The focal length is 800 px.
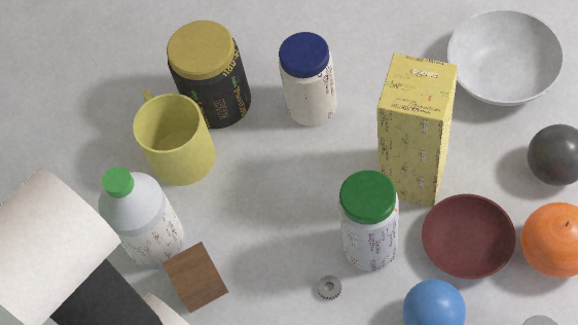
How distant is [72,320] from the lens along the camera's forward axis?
0.583 m

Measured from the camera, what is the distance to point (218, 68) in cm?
92.7

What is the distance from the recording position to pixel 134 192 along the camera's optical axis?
0.833 m

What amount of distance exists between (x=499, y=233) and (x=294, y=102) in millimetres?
287

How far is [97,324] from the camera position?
0.597 metres

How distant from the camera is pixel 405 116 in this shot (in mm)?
787

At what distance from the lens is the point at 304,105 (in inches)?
38.13

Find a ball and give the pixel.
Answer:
(434, 311)

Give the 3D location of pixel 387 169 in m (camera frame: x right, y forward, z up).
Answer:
(0.110, 0.893, -0.007)

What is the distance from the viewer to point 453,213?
0.926 m

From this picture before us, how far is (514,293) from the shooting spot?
0.880 meters

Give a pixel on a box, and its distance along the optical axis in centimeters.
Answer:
(416, 125), 79.6 centimeters

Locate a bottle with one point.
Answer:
[141,217]

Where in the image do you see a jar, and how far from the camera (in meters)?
(369, 219), 0.792 meters

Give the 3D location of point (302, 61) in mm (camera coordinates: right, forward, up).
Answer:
(16, 919, 115)

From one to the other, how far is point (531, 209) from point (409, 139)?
0.205 meters
